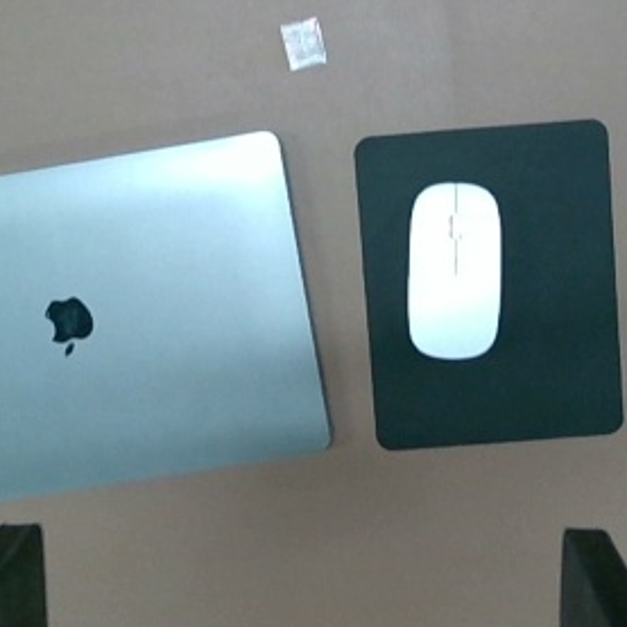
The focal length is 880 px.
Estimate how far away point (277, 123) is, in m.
0.566
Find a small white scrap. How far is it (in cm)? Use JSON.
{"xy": [299, 37], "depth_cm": 56.2}
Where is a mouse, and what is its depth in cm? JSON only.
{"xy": [456, 243], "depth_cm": 56.8}
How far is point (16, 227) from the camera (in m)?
0.562
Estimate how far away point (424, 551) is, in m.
0.587
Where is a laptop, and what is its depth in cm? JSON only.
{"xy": [93, 322], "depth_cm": 56.6}
